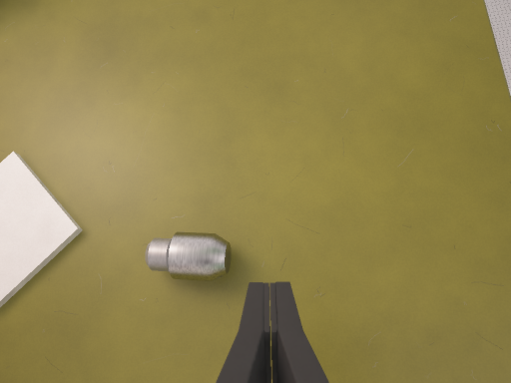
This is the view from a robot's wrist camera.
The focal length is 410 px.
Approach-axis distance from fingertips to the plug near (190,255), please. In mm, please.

68 mm

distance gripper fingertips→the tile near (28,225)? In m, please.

0.169 m

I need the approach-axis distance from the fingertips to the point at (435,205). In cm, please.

9.2 cm

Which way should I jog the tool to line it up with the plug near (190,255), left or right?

left

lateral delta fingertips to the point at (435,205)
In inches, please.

right: 3.3 in

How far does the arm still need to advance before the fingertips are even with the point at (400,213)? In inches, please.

3.6 in

